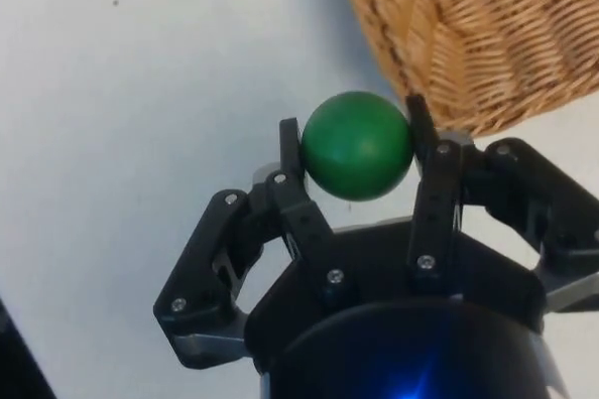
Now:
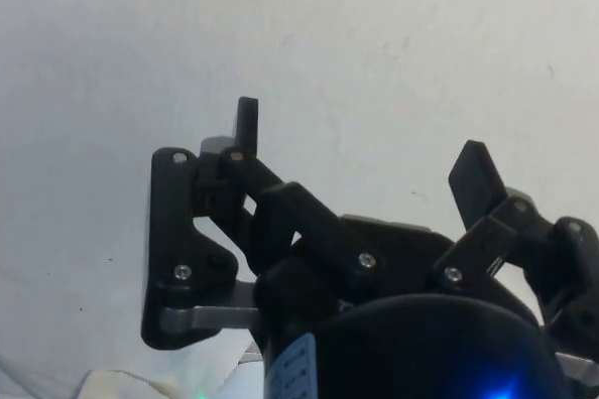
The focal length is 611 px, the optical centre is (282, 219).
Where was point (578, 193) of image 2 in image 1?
out of view
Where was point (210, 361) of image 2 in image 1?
out of view
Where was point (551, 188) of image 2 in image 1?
out of view
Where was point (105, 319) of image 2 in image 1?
out of view
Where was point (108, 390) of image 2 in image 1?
out of view
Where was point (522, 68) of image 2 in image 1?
out of view
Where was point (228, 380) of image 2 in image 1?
out of view
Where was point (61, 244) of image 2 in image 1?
out of view
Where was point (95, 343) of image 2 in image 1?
out of view
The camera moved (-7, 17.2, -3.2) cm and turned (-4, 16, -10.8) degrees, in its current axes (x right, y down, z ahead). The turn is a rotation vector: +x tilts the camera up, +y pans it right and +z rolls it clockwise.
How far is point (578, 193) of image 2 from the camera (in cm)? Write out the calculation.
In image 1: out of view, so can't triangulate
Depth: about 61.3 cm
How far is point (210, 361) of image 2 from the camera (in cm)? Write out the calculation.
In image 1: out of view, so can't triangulate
Depth: about 73.1 cm
